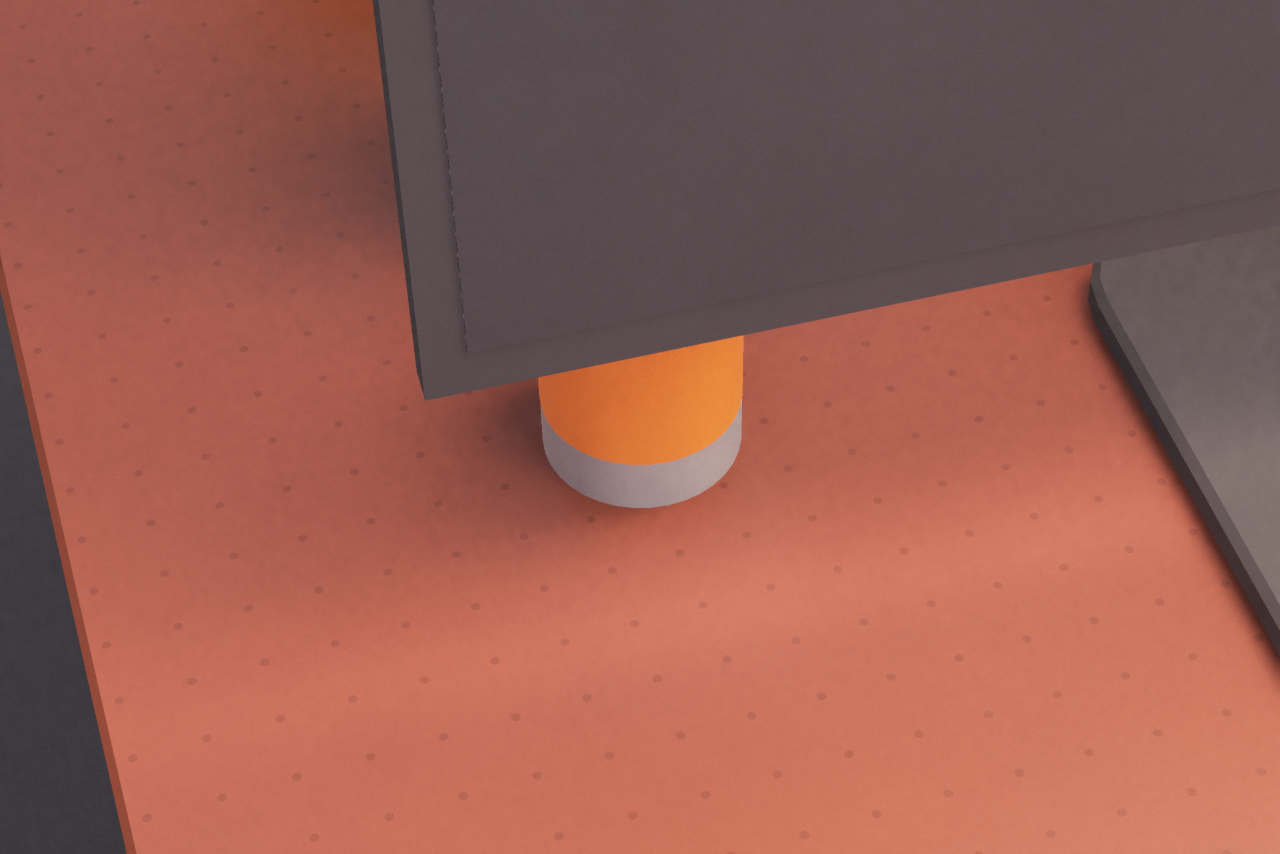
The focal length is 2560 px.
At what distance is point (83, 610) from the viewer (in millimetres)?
574

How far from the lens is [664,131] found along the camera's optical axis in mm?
458

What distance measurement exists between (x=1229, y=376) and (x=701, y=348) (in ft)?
0.436

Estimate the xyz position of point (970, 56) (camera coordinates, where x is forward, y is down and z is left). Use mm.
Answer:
(464, -67, -60)

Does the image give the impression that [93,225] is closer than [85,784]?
Yes

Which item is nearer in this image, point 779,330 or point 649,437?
point 649,437

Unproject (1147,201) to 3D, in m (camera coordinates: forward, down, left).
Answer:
(0.504, -0.044, -0.100)

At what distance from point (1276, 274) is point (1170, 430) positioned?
60 millimetres

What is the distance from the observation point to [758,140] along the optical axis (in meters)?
0.465

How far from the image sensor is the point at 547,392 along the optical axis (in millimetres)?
581

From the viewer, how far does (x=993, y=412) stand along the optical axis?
610 millimetres

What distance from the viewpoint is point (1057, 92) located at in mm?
477

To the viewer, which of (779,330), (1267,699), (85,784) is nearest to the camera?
(1267,699)

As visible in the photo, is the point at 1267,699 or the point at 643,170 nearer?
the point at 643,170

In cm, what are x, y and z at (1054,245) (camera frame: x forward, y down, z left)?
(50.7, -3.6, -8.2)

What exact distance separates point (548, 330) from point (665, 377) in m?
0.078

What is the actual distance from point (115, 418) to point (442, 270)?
0.173 meters

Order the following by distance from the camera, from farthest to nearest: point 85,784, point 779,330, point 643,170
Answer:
point 85,784 > point 779,330 > point 643,170

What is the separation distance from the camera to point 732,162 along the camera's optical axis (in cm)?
46.7

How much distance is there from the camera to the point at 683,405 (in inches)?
22.39

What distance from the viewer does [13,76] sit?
0.701 metres

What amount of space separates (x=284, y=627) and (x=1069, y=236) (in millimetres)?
194

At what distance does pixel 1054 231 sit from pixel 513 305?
0.109 meters
